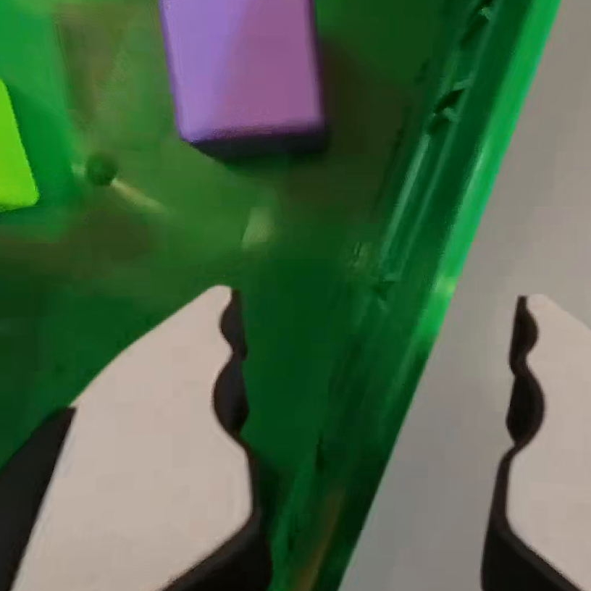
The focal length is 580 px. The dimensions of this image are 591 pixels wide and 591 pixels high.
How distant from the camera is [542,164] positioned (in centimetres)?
20.5

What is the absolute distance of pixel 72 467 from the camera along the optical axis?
0.085m

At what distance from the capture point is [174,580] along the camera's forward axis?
6.7 cm

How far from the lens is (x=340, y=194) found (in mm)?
210

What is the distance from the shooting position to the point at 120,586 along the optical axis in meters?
0.068

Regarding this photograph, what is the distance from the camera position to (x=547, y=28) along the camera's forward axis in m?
0.106

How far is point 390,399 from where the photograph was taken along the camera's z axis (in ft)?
0.377

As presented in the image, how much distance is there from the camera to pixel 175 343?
4.36 inches
